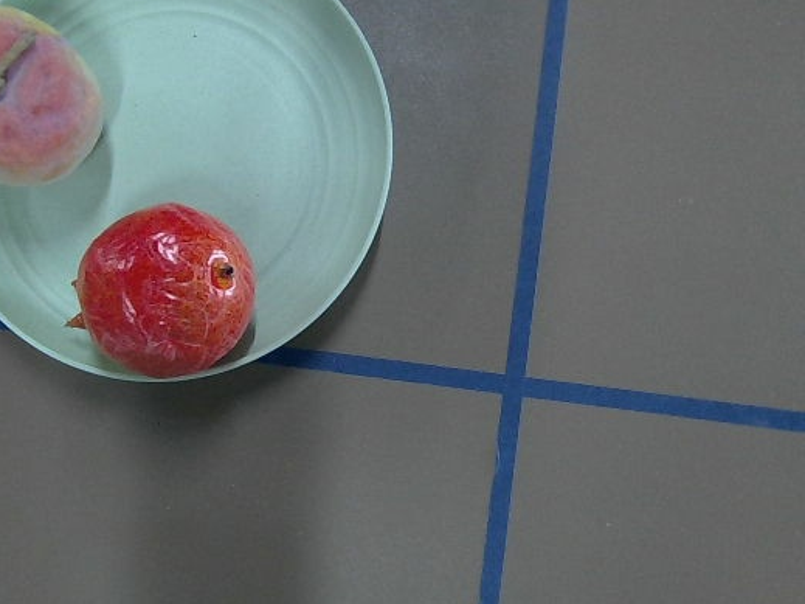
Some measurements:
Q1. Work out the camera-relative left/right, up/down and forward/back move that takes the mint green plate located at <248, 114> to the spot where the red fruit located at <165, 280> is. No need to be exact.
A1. 3 cm to the left; 9 cm down; 8 cm back.

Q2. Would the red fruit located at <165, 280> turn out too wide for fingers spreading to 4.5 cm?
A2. Yes.

